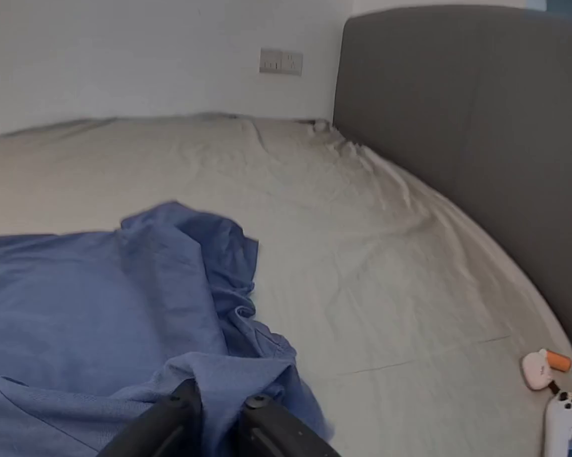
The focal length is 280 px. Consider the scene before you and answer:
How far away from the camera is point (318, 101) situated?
1.179 metres

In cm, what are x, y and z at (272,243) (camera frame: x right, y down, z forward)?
(-1.7, 2.1, 37.9)

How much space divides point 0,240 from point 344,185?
25.34 inches

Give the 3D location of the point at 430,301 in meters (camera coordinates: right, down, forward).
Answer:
(0.189, 0.087, 0.331)

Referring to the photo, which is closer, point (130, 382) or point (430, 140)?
point (130, 382)

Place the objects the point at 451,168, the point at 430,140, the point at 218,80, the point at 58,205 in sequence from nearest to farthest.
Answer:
1. the point at 58,205
2. the point at 451,168
3. the point at 430,140
4. the point at 218,80

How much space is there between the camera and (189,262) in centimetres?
26.0

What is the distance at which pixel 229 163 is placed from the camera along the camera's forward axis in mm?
619

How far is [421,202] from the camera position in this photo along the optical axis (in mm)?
606

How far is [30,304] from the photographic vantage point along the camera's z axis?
0.207 meters

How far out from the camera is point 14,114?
2.575 ft

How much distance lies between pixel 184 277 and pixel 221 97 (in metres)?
1.022

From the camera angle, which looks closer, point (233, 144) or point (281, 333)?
point (281, 333)

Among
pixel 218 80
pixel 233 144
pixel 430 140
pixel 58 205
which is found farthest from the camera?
pixel 218 80

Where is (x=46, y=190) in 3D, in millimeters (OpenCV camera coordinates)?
(-462, -91, 416)

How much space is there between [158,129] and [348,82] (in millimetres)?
729

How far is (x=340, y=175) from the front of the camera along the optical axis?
0.657 meters

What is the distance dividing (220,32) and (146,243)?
3.366 feet

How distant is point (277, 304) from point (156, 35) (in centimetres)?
111.4

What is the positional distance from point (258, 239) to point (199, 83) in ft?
3.028

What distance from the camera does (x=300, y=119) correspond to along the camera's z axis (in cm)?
120.4

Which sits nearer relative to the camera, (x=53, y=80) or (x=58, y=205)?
(x=58, y=205)

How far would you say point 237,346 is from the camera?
221mm
